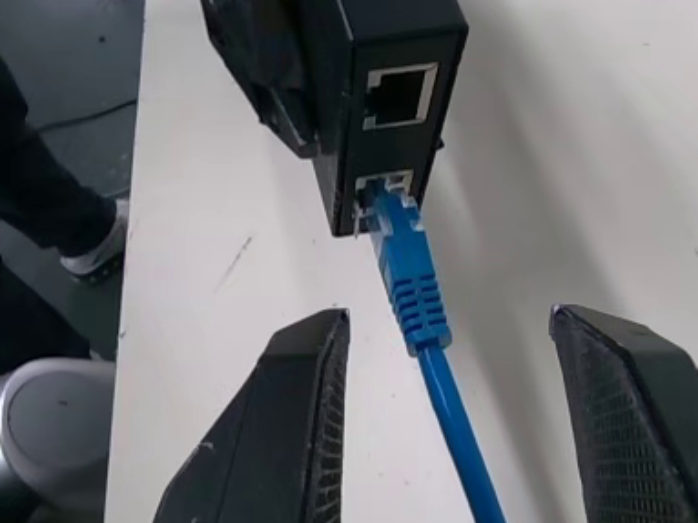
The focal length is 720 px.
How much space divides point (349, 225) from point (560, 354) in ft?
0.174

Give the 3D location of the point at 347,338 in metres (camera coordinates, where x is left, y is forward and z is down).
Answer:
(0.000, 0.098, 0.010)

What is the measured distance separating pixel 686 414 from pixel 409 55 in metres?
0.066

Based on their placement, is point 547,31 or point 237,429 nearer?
point 237,429

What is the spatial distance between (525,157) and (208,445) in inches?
6.91

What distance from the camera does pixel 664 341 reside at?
0.081 metres

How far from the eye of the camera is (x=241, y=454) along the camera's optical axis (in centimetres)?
6.8

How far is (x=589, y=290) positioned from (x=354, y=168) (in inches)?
3.66

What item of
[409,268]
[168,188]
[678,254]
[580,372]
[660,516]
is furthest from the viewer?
[168,188]

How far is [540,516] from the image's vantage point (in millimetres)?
158

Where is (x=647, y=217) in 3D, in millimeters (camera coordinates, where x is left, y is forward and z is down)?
(-84, 199, -12)

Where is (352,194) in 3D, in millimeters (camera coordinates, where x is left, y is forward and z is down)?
(-1, 131, -12)

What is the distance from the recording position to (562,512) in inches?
6.19

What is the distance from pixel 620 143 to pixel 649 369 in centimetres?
15.9

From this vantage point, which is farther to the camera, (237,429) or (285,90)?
(285,90)

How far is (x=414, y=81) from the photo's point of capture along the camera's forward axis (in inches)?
4.47

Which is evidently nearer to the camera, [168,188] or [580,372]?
[580,372]

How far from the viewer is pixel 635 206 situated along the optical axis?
20.2cm

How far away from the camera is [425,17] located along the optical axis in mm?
108

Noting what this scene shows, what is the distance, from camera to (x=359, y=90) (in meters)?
0.113

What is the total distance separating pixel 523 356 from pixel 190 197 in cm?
13.0

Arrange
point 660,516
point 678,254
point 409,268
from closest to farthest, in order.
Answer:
1. point 660,516
2. point 409,268
3. point 678,254

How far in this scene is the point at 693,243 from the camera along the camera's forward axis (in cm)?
19.0
